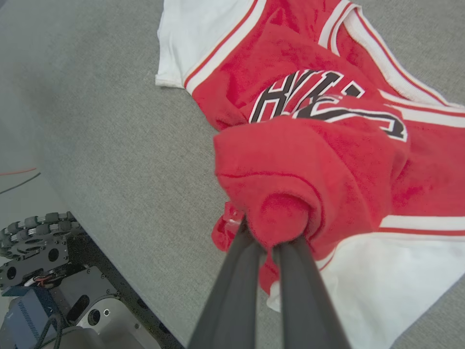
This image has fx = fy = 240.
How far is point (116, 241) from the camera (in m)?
0.211
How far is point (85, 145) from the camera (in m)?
0.239
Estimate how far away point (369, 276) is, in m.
0.156
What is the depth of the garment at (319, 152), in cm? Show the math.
True span ≈ 34.3 cm
Opposite edges: (161, 20), (463, 272)
Span in pixels = √((463 - 161)² + (272 - 20)²) = 393 px
Depth = focal length × true span / span in pixels = 240 × 34.3 / 393 = 20.9 cm
